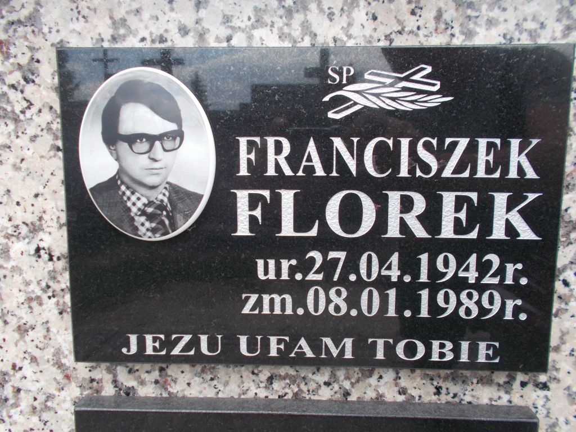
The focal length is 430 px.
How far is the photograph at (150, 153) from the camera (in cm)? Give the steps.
Edge pixels: (146, 67), (147, 241)
Real size: about 10.3 cm
Apparent size = sqrt((147 - 146)^2 + (241 - 67)^2) = 174 px
Depth = focal length * real size / apparent size = 430 * 10.3 / 174 = 25.5 cm
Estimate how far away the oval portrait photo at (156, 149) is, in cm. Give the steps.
Edge pixels: (146, 67), (146, 241)
Real size: about 10.3 cm
Apparent size = 241 - 67 = 174 px
Depth = focal length * real size / apparent size = 430 * 10.3 / 174 = 25.5 cm
